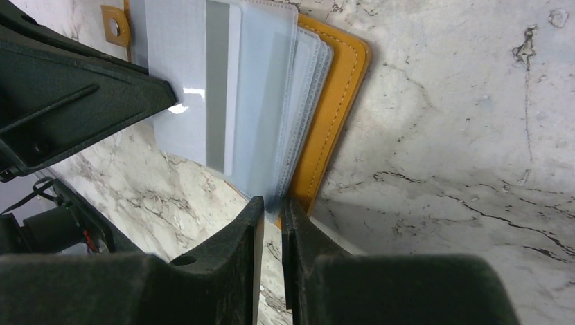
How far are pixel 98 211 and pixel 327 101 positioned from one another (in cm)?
40.4

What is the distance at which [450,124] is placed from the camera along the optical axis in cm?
9.7

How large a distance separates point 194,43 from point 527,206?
0.150 meters

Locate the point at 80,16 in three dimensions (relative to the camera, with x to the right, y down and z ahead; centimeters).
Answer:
(-16.7, -11.8, 24.1)

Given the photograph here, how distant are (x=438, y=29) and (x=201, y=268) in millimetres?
95

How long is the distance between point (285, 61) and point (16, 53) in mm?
122

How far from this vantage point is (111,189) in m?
0.334

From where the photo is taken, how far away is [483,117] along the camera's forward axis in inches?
3.58

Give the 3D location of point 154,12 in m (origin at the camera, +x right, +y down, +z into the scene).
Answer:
(-0.067, -0.076, 0.151)

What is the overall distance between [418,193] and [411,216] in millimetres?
11

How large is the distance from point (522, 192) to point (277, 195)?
95 millimetres

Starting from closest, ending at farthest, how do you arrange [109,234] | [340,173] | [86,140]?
[340,173] < [86,140] < [109,234]

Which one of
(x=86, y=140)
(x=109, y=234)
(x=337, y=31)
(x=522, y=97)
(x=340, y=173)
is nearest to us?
(x=522, y=97)

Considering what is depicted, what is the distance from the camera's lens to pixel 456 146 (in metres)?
0.098

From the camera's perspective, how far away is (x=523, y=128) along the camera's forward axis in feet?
0.280

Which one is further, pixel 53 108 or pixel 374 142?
pixel 53 108

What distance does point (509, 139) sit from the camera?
0.291 feet

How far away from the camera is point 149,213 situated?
0.286m

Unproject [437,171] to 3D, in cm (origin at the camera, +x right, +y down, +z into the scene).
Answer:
(5.3, 0.3, 10.5)

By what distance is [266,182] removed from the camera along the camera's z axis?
148mm

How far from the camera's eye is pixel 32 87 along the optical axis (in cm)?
14.2

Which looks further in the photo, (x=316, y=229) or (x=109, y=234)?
(x=109, y=234)

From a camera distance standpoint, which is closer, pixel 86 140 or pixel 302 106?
pixel 302 106
